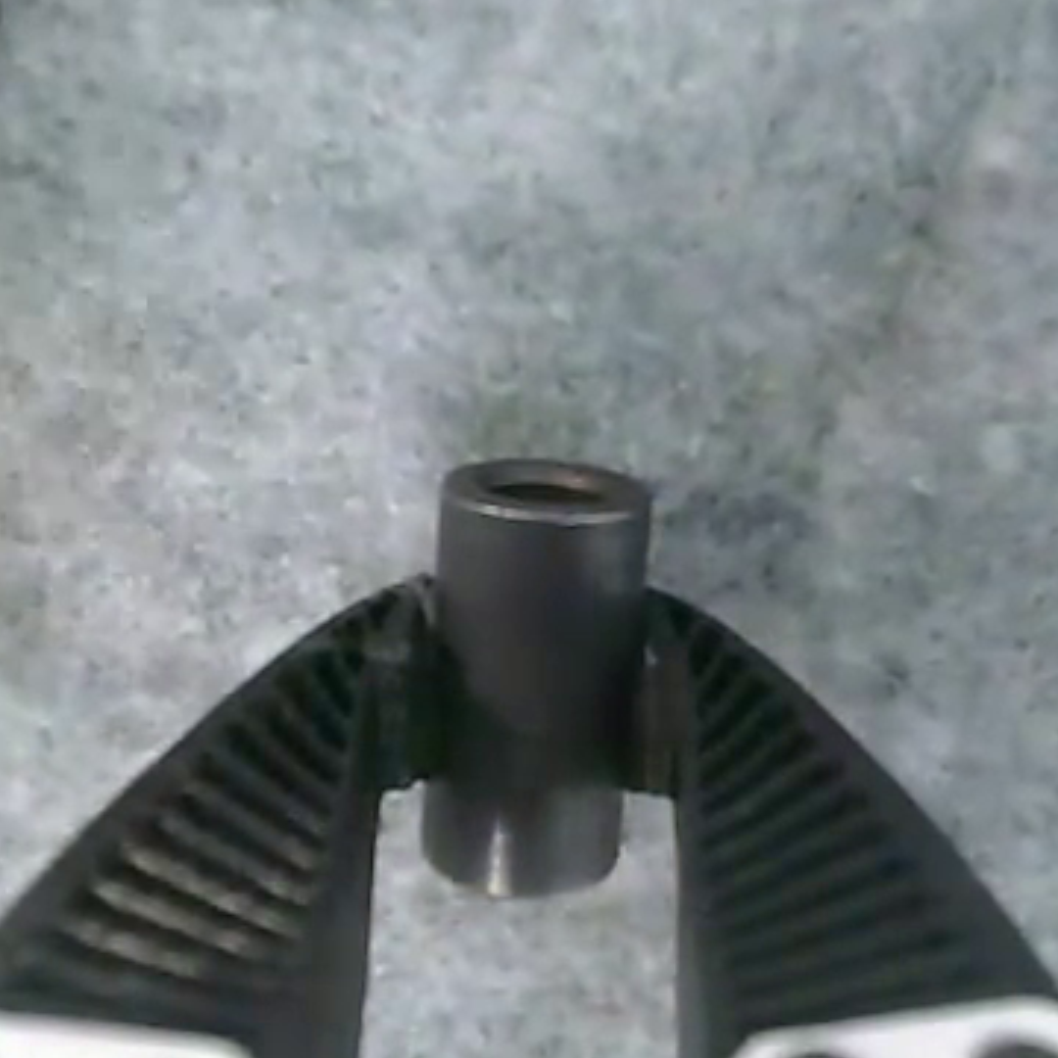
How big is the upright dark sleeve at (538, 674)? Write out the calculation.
Physical span ≈ 3.9 cm
Opposite edges: (530, 896), (547, 458)
Span in the image = sqrt((547 - 530)^2 + (896 - 458)^2) = 438 px
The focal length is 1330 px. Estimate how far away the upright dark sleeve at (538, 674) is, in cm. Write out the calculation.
Distance = focal length * physical span / span in the image = 1330 * 3.9 / 438 = 11.8 cm
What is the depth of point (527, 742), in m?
0.113
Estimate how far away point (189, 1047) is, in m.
0.074
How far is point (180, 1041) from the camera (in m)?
0.075
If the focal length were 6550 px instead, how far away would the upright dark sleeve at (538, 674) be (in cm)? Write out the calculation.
Distance = focal length * physical span / span in the image = 6550 * 3.9 / 438 = 58.3 cm
